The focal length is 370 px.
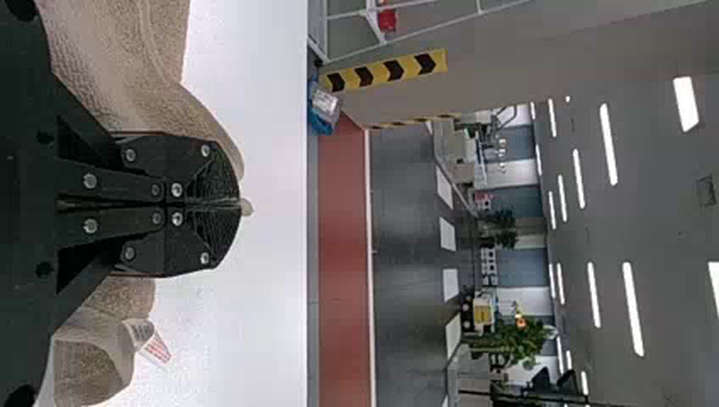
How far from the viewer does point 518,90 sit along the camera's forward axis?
2405 millimetres

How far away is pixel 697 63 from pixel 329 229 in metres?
2.384

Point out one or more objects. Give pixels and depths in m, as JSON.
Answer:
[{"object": "small printed tag", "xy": [155, 346], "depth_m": 0.237}]

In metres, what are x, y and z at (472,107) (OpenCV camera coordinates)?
(0.768, -0.676, 2.633)

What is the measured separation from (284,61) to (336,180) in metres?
2.101

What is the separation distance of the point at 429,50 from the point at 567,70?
0.841 metres

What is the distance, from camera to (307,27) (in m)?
2.089

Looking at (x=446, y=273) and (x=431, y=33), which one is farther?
(x=446, y=273)

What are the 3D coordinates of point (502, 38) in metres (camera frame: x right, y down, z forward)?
(0.735, -0.875, 1.954)

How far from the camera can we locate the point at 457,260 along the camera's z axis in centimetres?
824.0

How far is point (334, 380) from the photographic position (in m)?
2.224

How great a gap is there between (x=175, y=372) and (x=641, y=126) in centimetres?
548.9

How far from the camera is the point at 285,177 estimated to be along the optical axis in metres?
0.397

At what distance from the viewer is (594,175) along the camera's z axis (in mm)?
6671

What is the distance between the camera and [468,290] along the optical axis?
984.5 cm

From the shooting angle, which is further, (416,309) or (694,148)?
(416,309)

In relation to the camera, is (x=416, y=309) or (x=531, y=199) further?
(x=531, y=199)

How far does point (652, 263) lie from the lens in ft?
14.490
